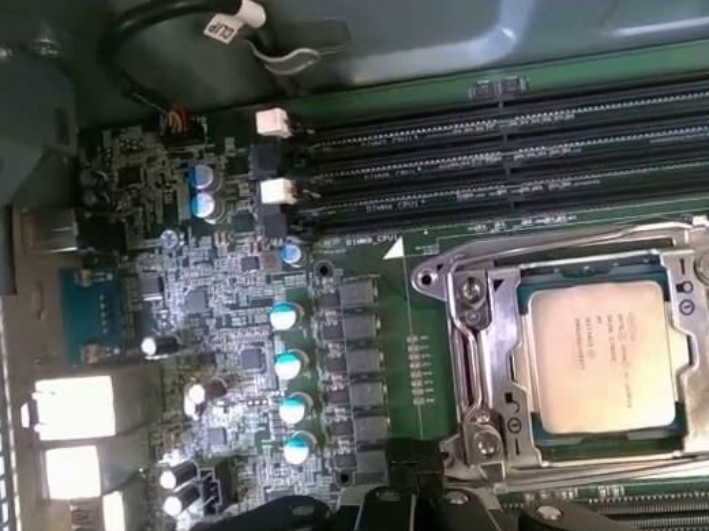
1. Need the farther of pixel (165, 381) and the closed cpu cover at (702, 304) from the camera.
Seen from the camera, of pixel (165, 381) and the closed cpu cover at (702, 304) the further one is pixel (165, 381).
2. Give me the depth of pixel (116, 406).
In this image, the depth of pixel (116, 406) is roughly 15.2 centimeters.
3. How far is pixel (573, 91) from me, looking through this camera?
Looking through the camera, pixel (573, 91) is about 16.2 centimeters away.
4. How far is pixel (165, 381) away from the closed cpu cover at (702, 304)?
Measured in 3D, the distance from pixel (165, 381) to the closed cpu cover at (702, 304) is 16.6 centimeters.
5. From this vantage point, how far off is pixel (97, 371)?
The camera sees pixel (97, 371) at a depth of 15.5 centimeters.
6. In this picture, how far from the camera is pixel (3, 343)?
From the lens, pixel (3, 343) is about 14.9 centimeters away.
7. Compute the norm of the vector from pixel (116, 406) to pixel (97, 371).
The 3D distance between pixel (116, 406) and pixel (97, 371) comes to 1.2 centimeters.
